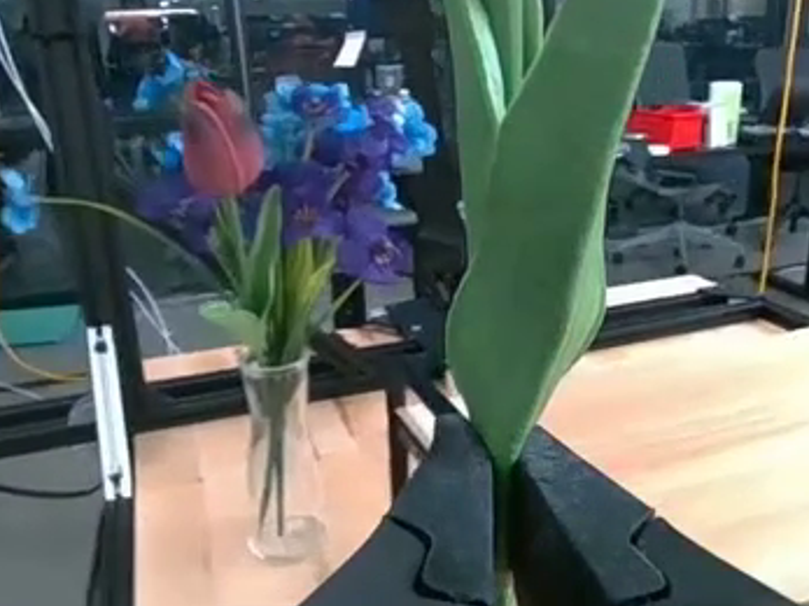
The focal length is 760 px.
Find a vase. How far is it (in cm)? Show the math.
Pixel: (285, 485)
Edges: (247, 461), (314, 458)
Size in the image = sqrt((314 - 247)^2 + (461 - 458)^2) = 67 px
True size: about 4.5 cm
Depth = focal length * true size / size in the image = 760 * 4.5 / 67 = 51.0 cm
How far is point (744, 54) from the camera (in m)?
4.109
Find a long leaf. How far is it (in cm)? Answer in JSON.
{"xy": [528, 306], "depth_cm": 9.4}
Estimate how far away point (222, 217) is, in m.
0.394
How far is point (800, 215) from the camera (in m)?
3.927
